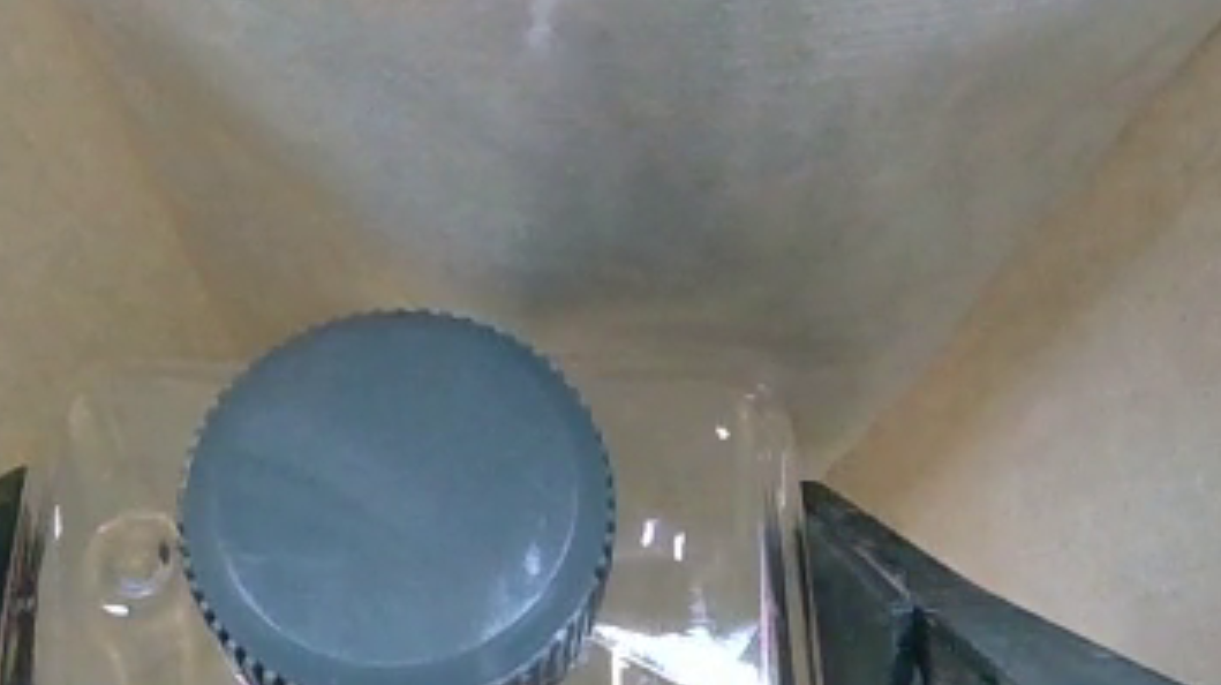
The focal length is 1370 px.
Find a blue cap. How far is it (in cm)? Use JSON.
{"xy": [396, 479], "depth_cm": 10.1}
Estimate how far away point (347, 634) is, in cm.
9.6
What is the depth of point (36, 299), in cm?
13.8
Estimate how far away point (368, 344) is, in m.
0.104
